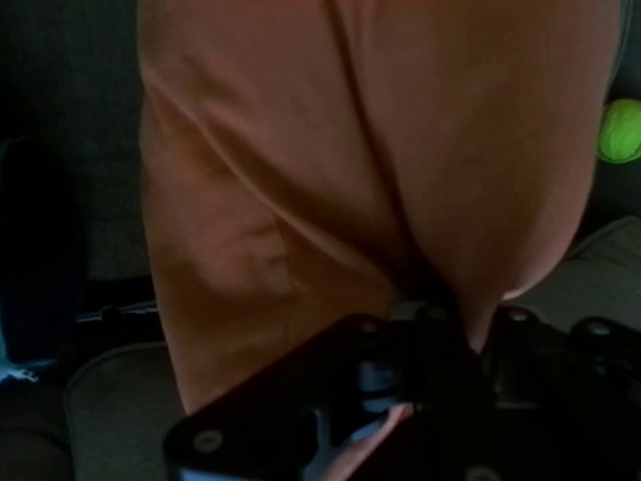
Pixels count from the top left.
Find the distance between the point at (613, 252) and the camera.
18.1 in
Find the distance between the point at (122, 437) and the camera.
15.3 in
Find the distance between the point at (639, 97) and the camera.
18.4 in
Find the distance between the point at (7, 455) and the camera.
15.4 in
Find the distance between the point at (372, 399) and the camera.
4.8 in
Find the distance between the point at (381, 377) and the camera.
4.7 in
